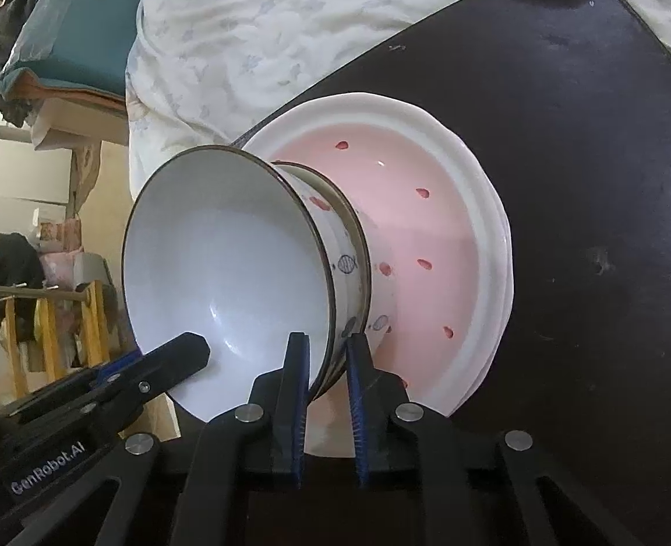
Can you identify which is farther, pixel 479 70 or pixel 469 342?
pixel 479 70

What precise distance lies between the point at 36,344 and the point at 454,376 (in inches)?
89.64

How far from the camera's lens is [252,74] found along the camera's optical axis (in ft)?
0.965

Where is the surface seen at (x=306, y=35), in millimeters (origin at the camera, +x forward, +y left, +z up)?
(261, 24, 204)

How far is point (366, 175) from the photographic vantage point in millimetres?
198

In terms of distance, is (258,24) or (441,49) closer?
(441,49)

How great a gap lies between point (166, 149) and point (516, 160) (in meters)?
0.362

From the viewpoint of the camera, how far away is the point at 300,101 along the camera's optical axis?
0.260 m

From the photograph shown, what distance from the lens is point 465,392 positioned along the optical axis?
0.140 meters

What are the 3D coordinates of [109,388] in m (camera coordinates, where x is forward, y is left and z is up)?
(0.120, 0.091, -0.048)

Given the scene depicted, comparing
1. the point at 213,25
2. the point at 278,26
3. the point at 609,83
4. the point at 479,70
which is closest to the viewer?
the point at 609,83

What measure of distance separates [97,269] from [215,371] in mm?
1702

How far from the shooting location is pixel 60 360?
1.218 metres

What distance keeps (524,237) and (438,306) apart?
6.0 cm

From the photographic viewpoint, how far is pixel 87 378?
0.505 ft

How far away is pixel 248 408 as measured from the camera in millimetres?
83

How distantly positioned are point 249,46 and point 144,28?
296 millimetres

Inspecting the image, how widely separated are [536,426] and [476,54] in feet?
0.726

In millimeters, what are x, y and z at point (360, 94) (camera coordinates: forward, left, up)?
(176, -14, 95)

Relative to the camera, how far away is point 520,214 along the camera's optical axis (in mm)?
171

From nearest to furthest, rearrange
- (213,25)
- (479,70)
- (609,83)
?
(609,83) → (479,70) → (213,25)

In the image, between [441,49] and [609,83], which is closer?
[609,83]

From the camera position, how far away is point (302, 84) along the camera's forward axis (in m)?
0.261
